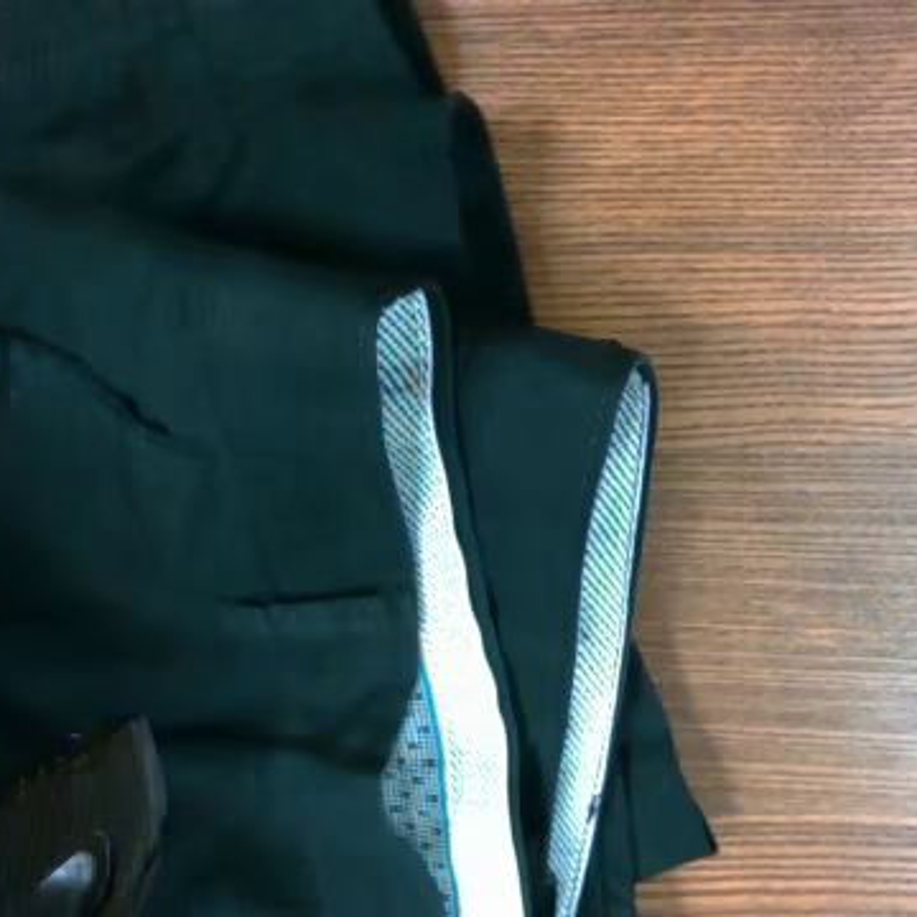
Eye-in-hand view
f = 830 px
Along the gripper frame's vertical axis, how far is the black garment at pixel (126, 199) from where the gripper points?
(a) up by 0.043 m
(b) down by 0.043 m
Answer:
(a)
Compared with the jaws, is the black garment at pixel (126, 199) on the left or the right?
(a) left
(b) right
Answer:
(a)
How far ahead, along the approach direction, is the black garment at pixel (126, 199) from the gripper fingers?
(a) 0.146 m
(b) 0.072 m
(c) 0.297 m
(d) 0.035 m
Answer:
(a)
